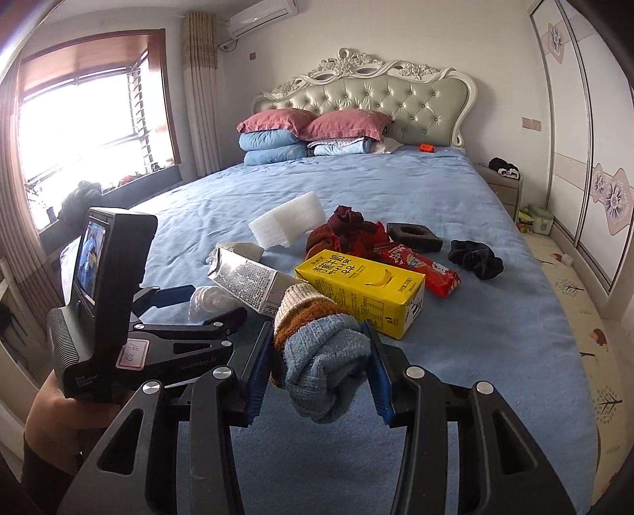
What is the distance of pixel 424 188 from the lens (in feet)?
2.01

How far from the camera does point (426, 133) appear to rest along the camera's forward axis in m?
1.57

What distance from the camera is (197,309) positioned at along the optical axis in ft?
0.69

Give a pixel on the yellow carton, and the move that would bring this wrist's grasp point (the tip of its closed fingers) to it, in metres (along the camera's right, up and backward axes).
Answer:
(361,289), offset (0.036, 0.018, -0.067)

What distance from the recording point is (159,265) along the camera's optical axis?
15.90 inches

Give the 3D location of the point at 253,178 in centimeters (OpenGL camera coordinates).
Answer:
(-29.9, 42.0, -108.5)

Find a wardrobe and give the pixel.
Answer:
(594, 159)

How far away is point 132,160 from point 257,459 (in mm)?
3120

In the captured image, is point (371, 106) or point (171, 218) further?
point (371, 106)

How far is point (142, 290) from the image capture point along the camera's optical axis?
0.19 metres

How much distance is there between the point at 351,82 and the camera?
1.63 meters

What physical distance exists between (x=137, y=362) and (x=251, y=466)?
92mm

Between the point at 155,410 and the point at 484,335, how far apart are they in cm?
23.7

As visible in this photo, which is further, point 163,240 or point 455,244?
point 163,240

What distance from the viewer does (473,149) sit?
60.11 inches

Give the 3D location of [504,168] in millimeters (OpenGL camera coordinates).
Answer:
(1383, 720, -1274)

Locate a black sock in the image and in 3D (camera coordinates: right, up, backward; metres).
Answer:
(476, 258), at (0.186, 0.010, -0.238)

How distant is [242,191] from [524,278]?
885mm

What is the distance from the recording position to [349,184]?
71.7cm

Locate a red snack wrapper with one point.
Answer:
[420, 266]

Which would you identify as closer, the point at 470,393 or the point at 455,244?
the point at 470,393
